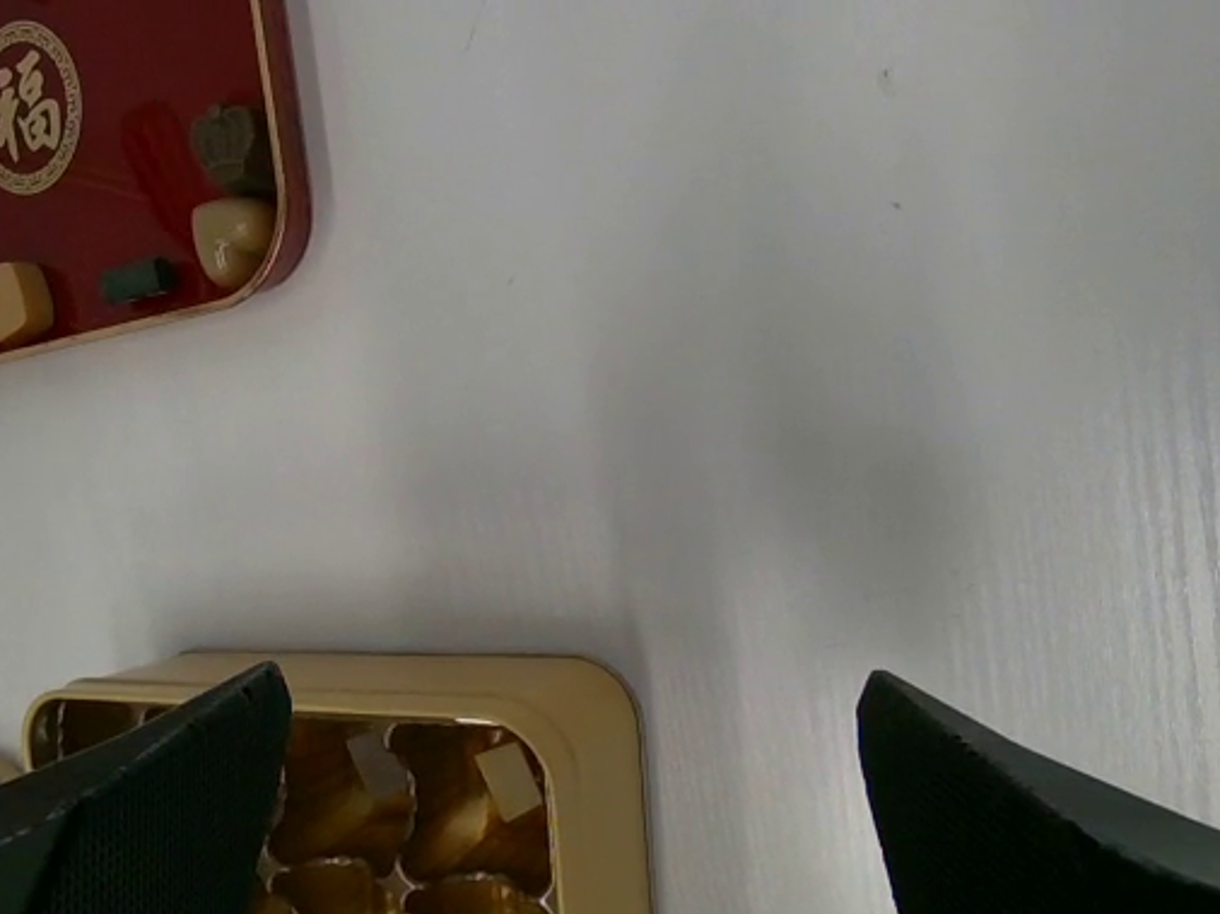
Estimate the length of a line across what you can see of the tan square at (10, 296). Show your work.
Real size ≈ 2.7 cm
Endpoints: (0, 264), (26, 342)
Apparent size = sqrt((26 - 0)^2 + (342 - 264)^2) = 82 px
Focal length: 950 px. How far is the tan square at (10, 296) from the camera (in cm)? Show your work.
Distance = focal length * real size / apparent size = 950 * 2.7 / 82 = 31.3 cm
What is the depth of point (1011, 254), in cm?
21.3
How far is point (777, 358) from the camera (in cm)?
23.7
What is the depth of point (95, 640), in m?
0.346
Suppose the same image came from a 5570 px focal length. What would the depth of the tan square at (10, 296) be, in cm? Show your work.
Distance = focal length * real size / apparent size = 5570 * 2.7 / 82 = 183.4 cm
